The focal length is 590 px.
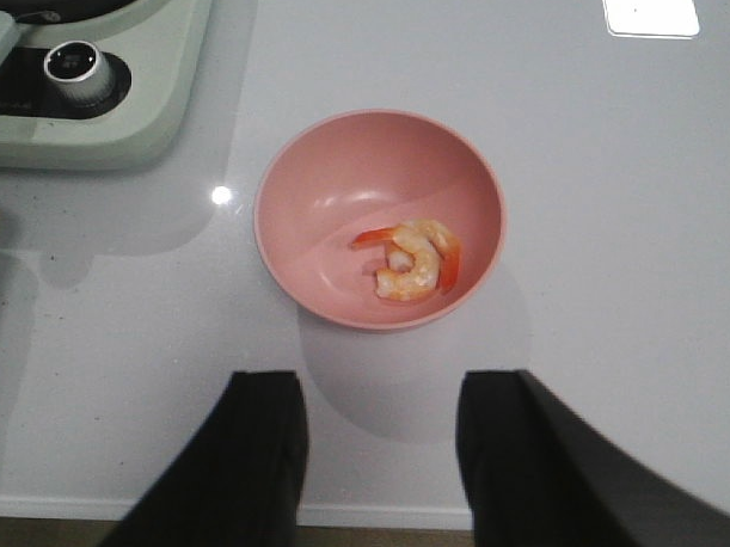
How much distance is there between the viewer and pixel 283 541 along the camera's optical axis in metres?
0.09

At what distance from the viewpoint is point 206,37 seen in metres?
0.44

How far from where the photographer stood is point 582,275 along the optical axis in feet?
1.19

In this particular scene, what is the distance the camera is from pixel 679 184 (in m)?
0.39

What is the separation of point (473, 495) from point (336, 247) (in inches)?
10.64

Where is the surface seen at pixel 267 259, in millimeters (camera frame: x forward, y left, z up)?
(302, 50, 7)

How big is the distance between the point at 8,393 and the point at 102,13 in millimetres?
233

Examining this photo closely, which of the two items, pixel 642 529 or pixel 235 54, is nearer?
pixel 642 529

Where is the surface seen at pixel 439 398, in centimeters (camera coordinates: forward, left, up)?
(33.3, -4.2, -7.0)

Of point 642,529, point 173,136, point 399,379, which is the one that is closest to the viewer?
point 642,529

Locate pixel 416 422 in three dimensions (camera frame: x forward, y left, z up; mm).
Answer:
(327, -28, -82)

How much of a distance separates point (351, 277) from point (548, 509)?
0.919 feet

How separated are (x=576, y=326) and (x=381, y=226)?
0.429 ft

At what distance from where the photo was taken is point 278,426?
0.09 m

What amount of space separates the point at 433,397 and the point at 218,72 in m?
0.28

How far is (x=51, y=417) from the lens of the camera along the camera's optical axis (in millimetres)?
328

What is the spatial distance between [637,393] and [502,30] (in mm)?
281

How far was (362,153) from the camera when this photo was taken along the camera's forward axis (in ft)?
1.17

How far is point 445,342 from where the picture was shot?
34.6 centimetres

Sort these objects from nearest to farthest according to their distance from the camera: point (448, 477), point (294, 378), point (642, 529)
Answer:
point (642, 529) < point (294, 378) < point (448, 477)

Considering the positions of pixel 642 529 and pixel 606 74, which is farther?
pixel 606 74

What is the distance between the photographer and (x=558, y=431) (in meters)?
0.08
